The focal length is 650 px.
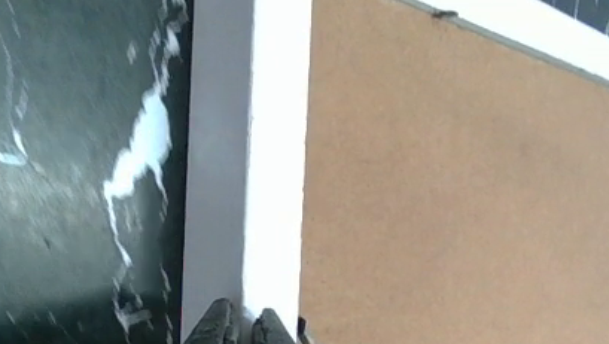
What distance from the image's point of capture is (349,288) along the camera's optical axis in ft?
0.616

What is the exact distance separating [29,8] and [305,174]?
7.9 cm

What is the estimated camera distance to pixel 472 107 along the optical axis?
229 millimetres

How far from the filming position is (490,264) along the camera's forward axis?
0.240 m

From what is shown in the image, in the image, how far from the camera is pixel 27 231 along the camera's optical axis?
0.442 ft

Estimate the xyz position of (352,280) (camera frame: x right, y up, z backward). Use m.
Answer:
(0.014, -0.032, -0.189)

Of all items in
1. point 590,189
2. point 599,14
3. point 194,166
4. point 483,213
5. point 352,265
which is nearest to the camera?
point 194,166

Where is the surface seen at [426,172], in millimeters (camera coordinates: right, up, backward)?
(39, -1, -212)

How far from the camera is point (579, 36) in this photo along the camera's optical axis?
27.3 centimetres

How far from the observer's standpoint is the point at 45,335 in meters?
0.136

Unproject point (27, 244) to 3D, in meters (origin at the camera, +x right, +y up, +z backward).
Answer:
(-0.060, -0.016, -0.135)

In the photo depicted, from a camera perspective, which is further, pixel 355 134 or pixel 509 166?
pixel 509 166

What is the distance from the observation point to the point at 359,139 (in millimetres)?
190

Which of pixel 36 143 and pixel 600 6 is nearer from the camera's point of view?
pixel 36 143

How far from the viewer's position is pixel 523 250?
256 millimetres

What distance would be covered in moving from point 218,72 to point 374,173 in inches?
2.42

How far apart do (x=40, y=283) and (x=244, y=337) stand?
4.7 cm

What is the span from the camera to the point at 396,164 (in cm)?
20.2

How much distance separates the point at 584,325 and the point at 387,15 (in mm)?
181

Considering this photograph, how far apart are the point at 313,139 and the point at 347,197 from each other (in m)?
0.021

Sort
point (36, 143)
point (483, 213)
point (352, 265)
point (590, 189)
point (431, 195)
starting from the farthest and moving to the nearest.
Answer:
1. point (590, 189)
2. point (483, 213)
3. point (431, 195)
4. point (352, 265)
5. point (36, 143)

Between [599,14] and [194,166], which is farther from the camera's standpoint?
[599,14]

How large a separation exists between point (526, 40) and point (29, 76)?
181 millimetres
